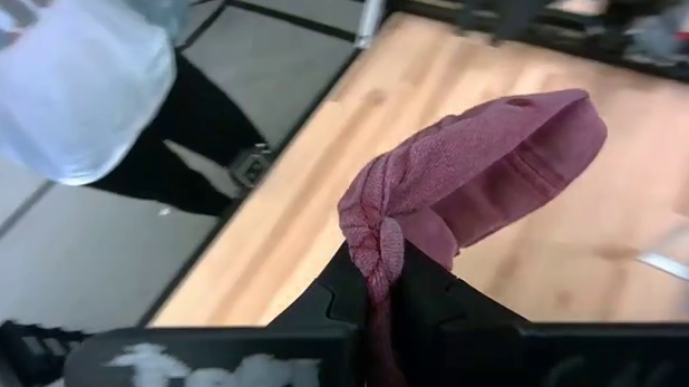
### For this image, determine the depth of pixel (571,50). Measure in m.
0.570

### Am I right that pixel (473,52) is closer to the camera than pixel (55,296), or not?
yes

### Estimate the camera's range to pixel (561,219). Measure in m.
0.462

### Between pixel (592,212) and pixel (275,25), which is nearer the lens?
pixel (592,212)

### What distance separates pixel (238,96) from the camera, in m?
1.882

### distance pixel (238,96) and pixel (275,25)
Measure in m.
0.538

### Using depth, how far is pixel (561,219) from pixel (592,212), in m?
0.039

